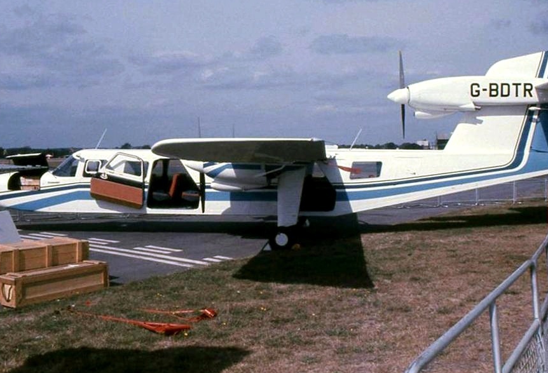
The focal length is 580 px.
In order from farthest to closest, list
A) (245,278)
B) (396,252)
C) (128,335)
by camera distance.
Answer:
(396,252) → (245,278) → (128,335)

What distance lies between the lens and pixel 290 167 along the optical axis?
1371 cm

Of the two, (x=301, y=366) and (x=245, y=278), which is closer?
(x=301, y=366)

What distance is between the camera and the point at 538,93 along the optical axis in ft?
46.5

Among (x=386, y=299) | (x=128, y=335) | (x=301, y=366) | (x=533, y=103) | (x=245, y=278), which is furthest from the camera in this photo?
(x=533, y=103)

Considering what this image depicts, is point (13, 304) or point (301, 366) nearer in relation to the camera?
point (301, 366)

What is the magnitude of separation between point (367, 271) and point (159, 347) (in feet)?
15.9

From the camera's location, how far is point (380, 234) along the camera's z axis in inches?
591

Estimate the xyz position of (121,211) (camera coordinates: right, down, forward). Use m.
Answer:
(-3.97, 0.64, 15.17)

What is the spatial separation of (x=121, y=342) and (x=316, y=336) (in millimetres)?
2286

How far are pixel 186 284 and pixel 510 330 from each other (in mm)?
5069

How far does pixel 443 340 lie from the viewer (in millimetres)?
2562

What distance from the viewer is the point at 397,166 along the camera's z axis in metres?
14.6

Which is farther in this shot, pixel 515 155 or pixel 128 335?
pixel 515 155

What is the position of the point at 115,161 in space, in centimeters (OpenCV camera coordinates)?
(-413, -65, 1515)

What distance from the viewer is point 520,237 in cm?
1341

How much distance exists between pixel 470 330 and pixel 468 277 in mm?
3210

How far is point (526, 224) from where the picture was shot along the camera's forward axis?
15.5 m

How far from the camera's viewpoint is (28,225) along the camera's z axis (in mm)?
17748

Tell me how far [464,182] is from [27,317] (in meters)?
10.6

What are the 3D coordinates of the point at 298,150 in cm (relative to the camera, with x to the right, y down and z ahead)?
(50, -74, 1175)

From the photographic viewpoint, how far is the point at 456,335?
2.70 meters

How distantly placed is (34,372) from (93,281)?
3505 mm
